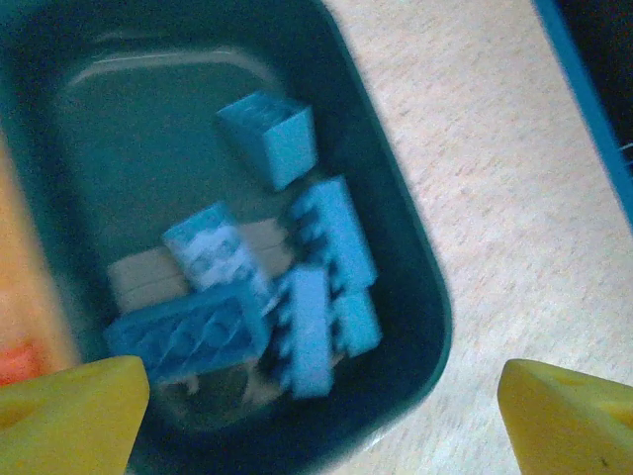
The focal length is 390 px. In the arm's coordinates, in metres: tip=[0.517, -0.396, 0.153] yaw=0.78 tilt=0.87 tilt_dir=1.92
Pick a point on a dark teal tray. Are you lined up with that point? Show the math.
Dark teal tray: pixel (427, 297)
Going straight down, the gripper lands at: (235, 366)
Offset right in the picture ≈ 0.097 m
Offset up in the picture ≈ 0.035 m
Picture right, in the arm's axes = (cos(yaw), sin(yaw)) = (cos(0.78), sin(0.78)) = (0.711, 0.703)
Picture up, in the arm's axes = (-sin(yaw), cos(yaw)) = (-0.703, 0.711)
Move = offset right × picture right + offset up × picture up = 0.097 × (0.711, 0.703) + 0.035 × (-0.703, 0.711) = (0.044, 0.093) m
New position = tip + move = (0.517, -0.396) + (0.044, 0.093) = (0.561, -0.303) m
Length of the move = √(0.044² + 0.093²) = 0.103 m
Lined up (within 0.02 m)? 0.103 ≥ 0.02, so no
